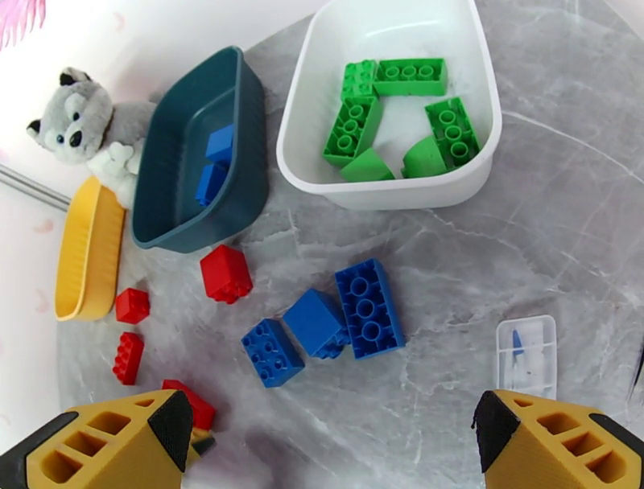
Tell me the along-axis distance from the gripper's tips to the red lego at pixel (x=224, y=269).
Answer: 186 mm
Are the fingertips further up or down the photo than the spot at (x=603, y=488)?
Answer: Up
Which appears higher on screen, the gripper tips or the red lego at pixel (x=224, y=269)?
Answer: The red lego at pixel (x=224, y=269)
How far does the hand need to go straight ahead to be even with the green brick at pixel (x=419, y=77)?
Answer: 247 mm
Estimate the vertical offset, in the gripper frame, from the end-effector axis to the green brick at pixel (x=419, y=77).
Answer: 95 mm up
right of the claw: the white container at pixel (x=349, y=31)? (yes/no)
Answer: Yes
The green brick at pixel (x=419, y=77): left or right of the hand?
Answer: Right
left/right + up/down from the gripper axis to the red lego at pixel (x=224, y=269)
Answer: 93 mm left / 62 mm down
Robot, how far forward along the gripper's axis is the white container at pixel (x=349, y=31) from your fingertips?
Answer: 330 mm
